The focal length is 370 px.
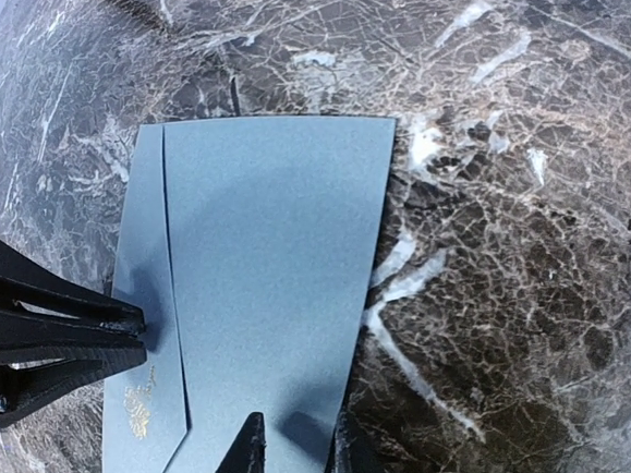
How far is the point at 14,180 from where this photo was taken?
0.716 feet

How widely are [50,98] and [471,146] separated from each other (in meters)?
0.26

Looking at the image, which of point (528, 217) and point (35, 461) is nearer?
point (528, 217)

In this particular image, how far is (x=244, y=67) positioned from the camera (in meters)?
0.12

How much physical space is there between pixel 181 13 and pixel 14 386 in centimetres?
17.6

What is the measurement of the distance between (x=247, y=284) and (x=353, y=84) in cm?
6.8

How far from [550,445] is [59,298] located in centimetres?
15.3

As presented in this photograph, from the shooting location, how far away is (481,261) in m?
0.09

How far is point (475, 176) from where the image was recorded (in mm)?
88

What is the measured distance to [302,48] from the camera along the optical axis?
0.11 m

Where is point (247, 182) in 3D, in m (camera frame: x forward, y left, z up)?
(0.117, 0.021, 0.017)

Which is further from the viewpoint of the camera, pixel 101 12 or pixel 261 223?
pixel 101 12

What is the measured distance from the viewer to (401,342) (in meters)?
0.09

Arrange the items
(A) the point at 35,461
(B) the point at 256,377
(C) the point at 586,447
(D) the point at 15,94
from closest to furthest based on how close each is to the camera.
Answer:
(C) the point at 586,447 → (B) the point at 256,377 → (A) the point at 35,461 → (D) the point at 15,94

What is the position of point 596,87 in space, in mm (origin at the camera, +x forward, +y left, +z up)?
(74, -75, 39)

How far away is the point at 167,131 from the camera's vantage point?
0.453 feet

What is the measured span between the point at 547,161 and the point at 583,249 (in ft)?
0.08

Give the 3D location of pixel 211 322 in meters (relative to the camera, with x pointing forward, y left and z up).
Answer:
(0.116, 0.034, -0.028)

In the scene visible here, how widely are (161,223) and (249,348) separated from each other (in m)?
0.06

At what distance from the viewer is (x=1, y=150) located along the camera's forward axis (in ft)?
0.81

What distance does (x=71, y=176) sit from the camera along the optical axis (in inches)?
6.76

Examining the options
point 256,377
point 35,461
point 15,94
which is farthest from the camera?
point 15,94

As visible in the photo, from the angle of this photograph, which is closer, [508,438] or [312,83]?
[508,438]
